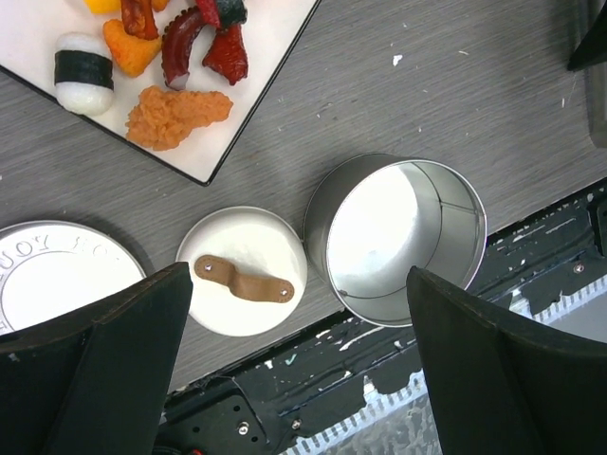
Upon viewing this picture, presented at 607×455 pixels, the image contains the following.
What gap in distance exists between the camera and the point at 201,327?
1.059 ft

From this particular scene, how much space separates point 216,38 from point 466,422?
0.855 feet

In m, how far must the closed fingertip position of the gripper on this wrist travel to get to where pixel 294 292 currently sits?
0.161

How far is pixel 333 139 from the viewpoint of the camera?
0.314 m

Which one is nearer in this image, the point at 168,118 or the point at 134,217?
the point at 168,118

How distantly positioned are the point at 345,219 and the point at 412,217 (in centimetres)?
6.6

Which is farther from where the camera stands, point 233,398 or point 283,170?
point 233,398

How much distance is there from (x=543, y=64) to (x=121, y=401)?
1.388 ft

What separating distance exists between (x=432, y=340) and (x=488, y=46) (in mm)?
316

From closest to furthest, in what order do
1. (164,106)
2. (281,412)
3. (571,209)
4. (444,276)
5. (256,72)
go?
1. (164,106)
2. (256,72)
3. (444,276)
4. (281,412)
5. (571,209)

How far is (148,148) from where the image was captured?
262 mm

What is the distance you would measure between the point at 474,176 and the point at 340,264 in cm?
15.6

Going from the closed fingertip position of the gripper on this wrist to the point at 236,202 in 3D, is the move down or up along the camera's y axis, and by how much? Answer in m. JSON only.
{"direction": "up", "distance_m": 0.039}

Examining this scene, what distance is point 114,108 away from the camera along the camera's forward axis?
0.253 metres

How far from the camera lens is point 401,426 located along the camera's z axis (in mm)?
399

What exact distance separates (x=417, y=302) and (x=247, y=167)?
8.02 inches

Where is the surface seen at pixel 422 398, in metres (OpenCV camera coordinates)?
(0.128, 0.182, 0.398)

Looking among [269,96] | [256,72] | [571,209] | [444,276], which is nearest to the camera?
[256,72]

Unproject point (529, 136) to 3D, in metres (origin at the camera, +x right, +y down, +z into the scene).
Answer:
(0.222, -0.091, 0.362)

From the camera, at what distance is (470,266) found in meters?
0.308

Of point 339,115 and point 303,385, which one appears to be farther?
point 303,385

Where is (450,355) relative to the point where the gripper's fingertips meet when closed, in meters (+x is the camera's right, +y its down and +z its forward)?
(0.044, 0.019, -0.044)

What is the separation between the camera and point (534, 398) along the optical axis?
0.222 ft

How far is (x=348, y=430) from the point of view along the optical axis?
38.3 centimetres

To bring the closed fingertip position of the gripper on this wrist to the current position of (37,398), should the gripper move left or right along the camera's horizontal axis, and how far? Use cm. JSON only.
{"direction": "left", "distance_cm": 4.3}

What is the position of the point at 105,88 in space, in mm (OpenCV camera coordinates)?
(-124, -88, 232)

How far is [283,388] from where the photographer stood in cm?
35.5
